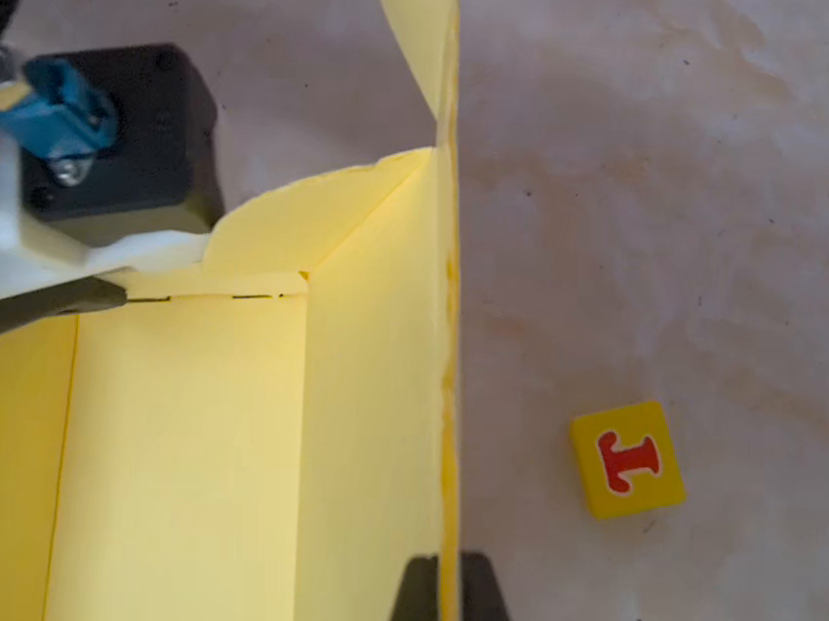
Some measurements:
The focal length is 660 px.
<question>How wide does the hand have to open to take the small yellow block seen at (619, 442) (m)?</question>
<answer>0.030m.</answer>
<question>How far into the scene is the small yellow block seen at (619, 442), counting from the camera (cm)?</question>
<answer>20.8cm.</answer>
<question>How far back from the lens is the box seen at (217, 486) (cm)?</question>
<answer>23.7cm.</answer>
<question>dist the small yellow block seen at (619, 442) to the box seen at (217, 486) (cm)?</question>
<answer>14.2cm.</answer>
